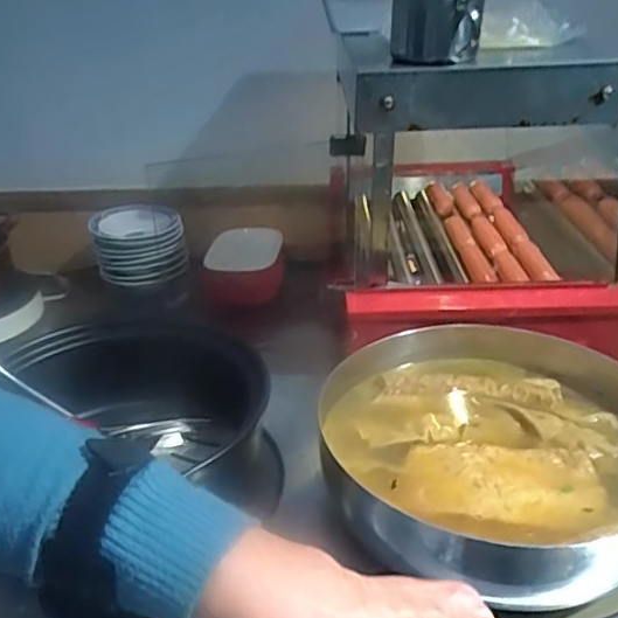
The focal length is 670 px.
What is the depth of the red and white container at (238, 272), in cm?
128.5
